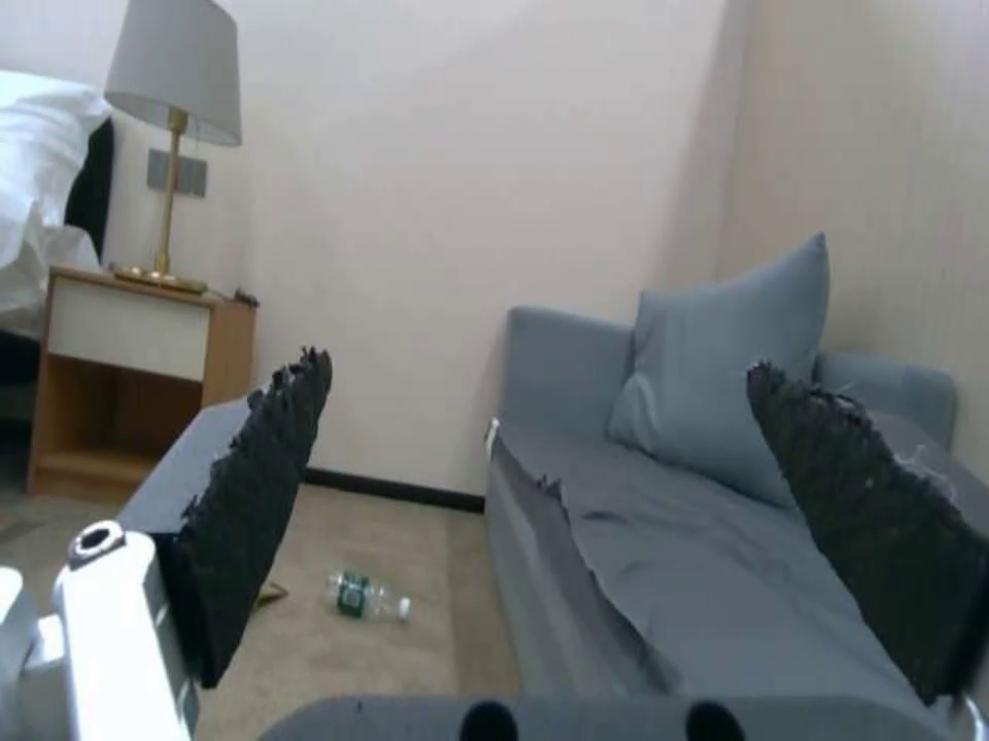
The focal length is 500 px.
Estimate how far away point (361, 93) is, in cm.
171.1
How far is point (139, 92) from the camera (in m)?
1.260
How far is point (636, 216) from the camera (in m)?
1.845
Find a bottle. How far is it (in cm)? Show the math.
Location: (359, 598)
Edge pixels: (327, 585), (408, 615)
Size in the image = √((408 − 327)² + (615 − 585)²) = 86 px
True size ≈ 17.8 cm
Distance = focal length × true size ÷ size in the image = 500 × 17.8 ÷ 86 = 103.5 cm
